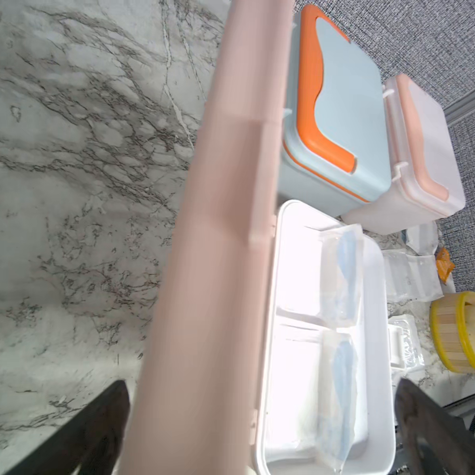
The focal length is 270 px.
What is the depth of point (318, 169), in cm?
28.2
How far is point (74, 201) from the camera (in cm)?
26.8
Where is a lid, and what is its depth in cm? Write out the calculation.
Position in the image: (423, 160)
Edge pixels: (401, 74), (435, 211)
Span in the image = sqrt((435 - 401)**2 + (211 - 74)**2) = 141 px
Physical span ~ 21.6 cm
Distance = focal length * physical span / span in the image = 270 * 21.6 / 141 = 41.4 cm
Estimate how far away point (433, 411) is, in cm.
7.6
